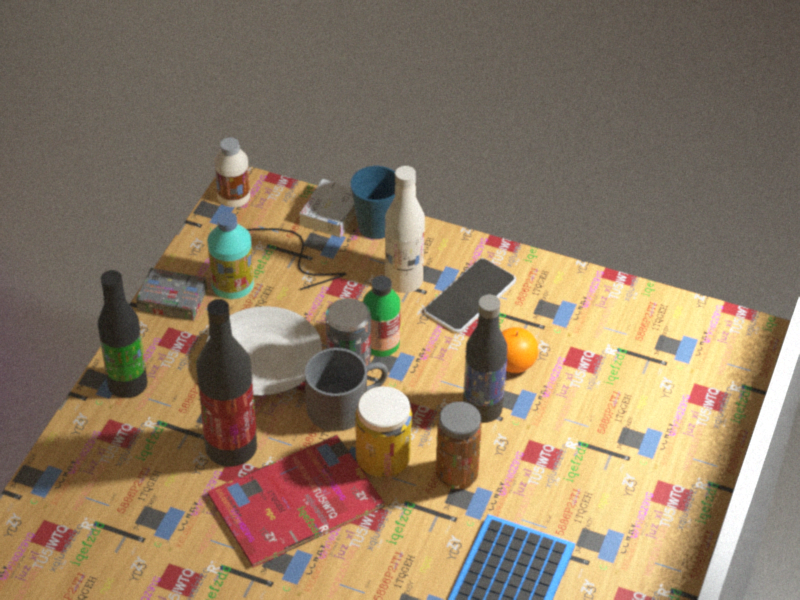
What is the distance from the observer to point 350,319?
265.2 cm

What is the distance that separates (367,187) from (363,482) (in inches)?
21.87

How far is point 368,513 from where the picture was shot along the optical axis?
101.02 inches

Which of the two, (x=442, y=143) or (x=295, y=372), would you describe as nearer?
(x=295, y=372)

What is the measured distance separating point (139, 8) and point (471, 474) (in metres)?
2.159

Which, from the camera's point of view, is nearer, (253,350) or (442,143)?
(253,350)

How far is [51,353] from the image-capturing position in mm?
3630

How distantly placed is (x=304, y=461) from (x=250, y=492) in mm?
93

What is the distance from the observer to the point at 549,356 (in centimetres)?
276.9

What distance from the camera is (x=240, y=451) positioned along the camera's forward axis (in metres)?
2.600

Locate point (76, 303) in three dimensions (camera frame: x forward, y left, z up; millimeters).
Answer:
(3722, 663, -7)

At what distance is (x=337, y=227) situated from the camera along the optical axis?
114.98 inches

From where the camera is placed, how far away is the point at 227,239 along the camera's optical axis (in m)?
2.763

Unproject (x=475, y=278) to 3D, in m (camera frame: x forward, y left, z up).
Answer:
(2.866, -0.119, 0.034)

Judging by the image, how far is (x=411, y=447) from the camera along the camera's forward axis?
104.24 inches

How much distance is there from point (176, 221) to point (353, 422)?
4.381 feet

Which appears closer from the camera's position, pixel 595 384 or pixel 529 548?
pixel 529 548
